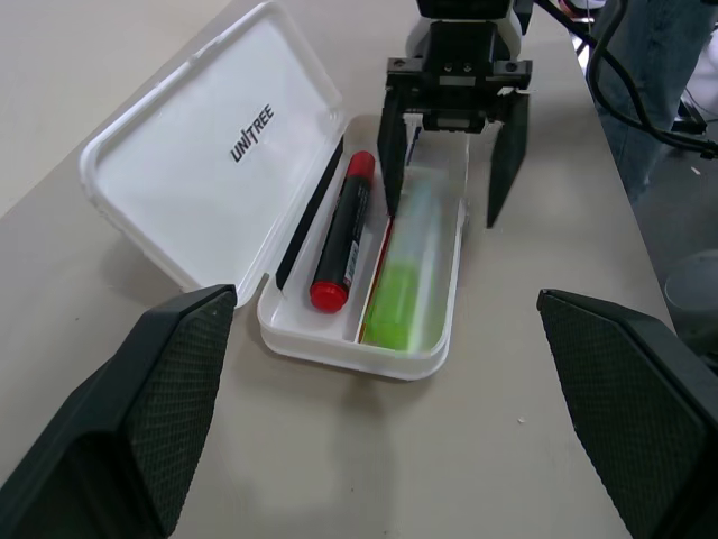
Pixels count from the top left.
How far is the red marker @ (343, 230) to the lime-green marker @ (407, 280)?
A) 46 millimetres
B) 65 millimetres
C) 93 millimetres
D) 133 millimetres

A

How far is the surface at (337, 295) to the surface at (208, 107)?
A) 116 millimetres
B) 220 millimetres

A

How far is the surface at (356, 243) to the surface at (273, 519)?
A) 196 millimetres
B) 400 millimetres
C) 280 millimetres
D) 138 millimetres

D

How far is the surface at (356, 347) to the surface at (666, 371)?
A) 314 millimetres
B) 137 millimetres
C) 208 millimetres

B

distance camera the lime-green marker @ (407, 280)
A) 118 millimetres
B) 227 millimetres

B

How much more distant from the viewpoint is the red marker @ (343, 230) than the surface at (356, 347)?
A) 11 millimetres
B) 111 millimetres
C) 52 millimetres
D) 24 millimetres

C

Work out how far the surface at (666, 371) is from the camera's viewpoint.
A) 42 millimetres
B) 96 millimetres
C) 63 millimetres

C

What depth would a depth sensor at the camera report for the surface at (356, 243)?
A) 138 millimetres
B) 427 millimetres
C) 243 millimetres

C

